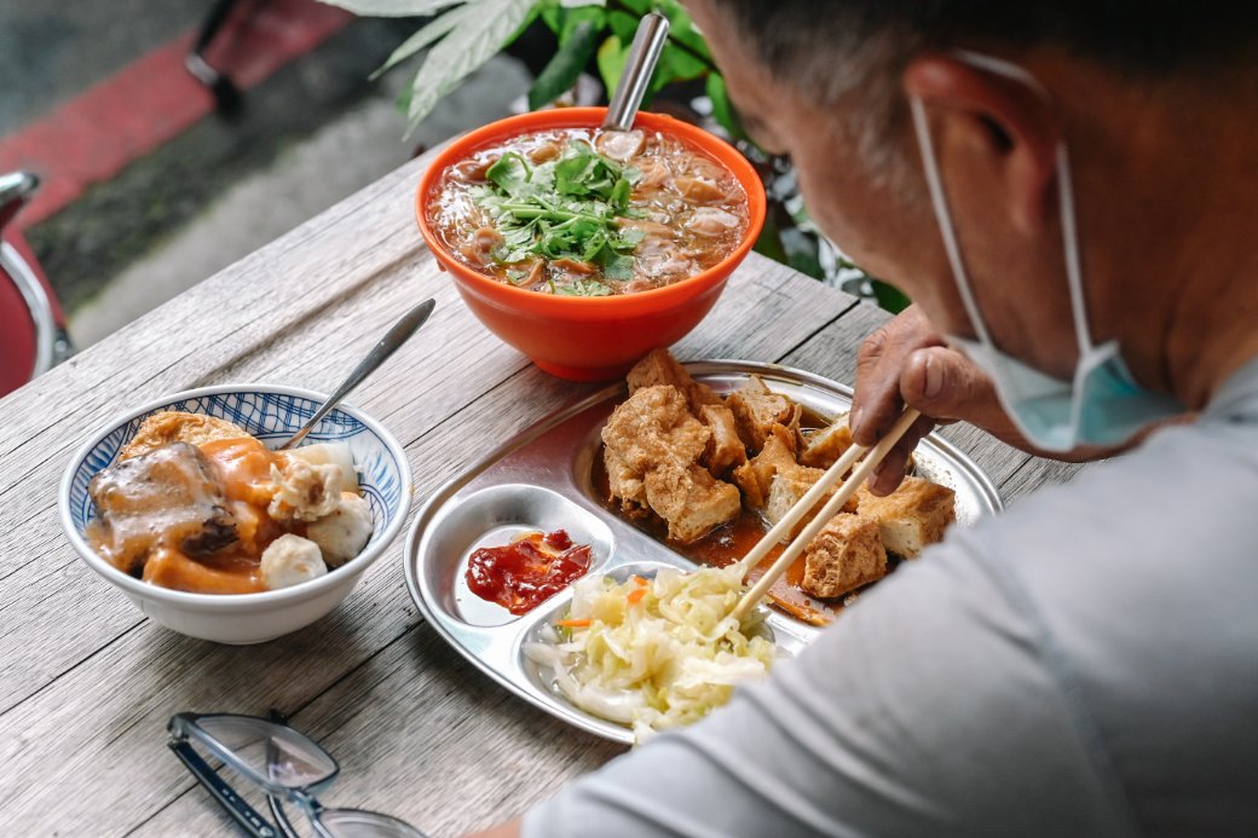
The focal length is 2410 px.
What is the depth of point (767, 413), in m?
1.095
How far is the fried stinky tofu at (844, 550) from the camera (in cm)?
101.7
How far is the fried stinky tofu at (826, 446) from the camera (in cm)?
108.3
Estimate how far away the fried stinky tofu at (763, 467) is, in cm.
106.7
